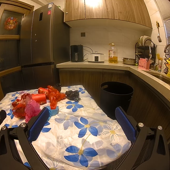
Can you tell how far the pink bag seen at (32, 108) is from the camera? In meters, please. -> 0.250 m
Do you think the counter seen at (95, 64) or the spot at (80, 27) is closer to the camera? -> The counter seen at (95, 64)
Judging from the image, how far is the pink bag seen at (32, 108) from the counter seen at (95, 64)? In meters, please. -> 0.871 m
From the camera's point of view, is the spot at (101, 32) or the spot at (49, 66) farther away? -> The spot at (101, 32)
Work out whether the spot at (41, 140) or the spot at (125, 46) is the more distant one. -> The spot at (125, 46)
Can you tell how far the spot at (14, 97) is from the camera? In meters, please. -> 0.444 m
